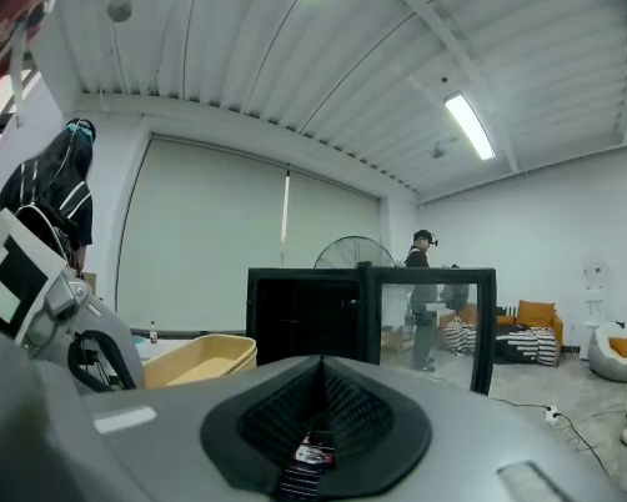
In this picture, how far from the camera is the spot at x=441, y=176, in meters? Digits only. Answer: 2.831
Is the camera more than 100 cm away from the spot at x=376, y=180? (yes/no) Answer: Yes.
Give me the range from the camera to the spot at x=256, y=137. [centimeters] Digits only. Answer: 198.7
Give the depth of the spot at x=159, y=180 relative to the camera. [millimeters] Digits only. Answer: 1648
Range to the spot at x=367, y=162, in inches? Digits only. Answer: 110.6
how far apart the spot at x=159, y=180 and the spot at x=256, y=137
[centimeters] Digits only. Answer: 116.1
